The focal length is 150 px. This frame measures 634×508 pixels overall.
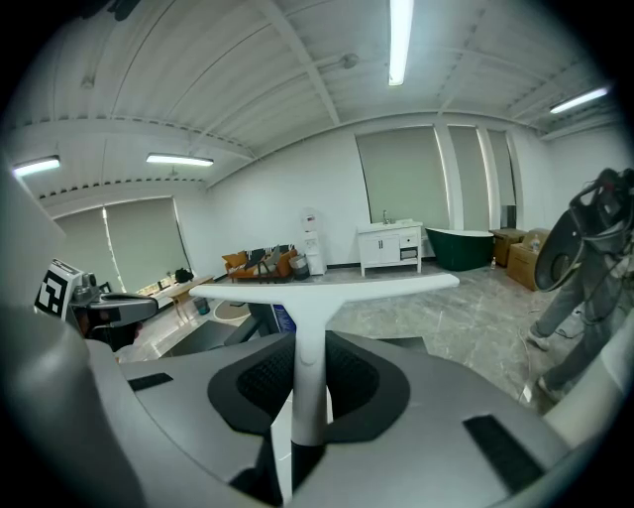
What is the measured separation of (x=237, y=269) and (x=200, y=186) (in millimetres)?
2519

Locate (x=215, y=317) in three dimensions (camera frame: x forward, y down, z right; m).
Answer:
(1.124, 0.519, -0.865)

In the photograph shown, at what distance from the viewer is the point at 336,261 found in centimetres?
296.7

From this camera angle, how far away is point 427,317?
1.210 metres

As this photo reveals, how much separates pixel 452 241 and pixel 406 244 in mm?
677

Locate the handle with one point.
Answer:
(297,378)

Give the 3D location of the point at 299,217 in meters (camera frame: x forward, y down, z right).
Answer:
(2.943, -0.805, -0.292)

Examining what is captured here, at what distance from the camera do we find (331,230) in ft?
9.270

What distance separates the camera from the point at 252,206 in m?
3.191

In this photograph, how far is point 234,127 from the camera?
5.685 feet

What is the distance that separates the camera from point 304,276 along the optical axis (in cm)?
279.8

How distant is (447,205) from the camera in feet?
6.845

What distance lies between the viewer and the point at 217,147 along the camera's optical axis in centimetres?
188.8

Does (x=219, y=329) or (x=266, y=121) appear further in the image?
(x=266, y=121)

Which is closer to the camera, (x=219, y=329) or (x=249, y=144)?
(x=219, y=329)

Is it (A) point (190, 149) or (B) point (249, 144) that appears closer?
(A) point (190, 149)

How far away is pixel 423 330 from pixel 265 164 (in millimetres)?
3732

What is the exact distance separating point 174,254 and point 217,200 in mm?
1747
